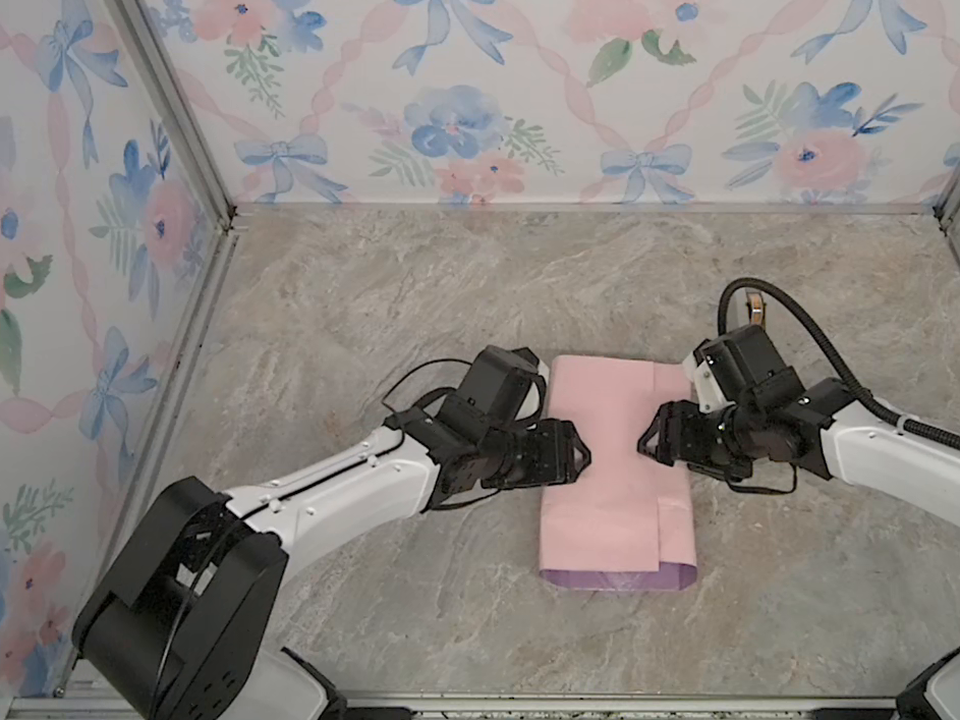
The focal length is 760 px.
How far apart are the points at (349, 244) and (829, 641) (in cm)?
85.1
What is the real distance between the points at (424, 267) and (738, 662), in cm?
68.3
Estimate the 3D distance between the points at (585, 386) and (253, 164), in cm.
66.1
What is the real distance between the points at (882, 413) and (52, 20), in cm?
95.9
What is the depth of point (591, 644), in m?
0.83
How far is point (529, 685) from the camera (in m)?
0.80
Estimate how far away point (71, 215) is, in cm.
88.0
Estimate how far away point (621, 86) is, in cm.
111.6
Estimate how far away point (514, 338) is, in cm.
108.7
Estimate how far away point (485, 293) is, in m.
1.14
